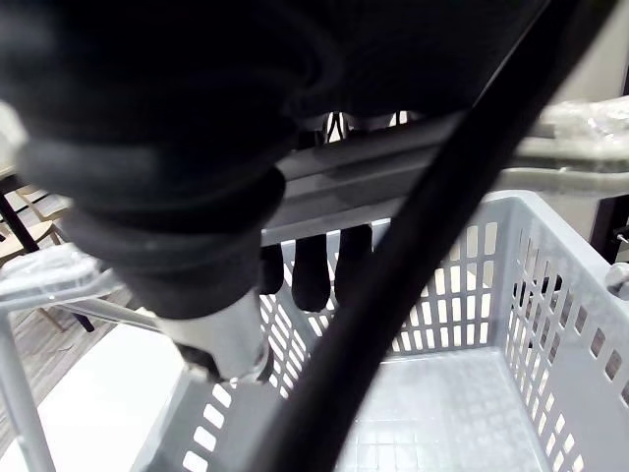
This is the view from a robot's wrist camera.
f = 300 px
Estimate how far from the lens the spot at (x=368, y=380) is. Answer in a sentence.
The spot at (x=368, y=380) is at a depth of 6.8 centimeters.

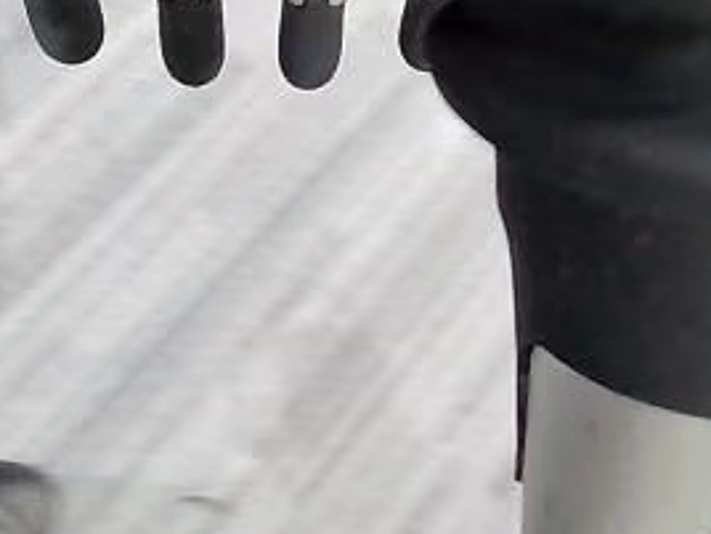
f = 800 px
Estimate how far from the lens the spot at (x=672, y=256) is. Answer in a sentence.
The spot at (x=672, y=256) is at a depth of 8.3 centimeters.

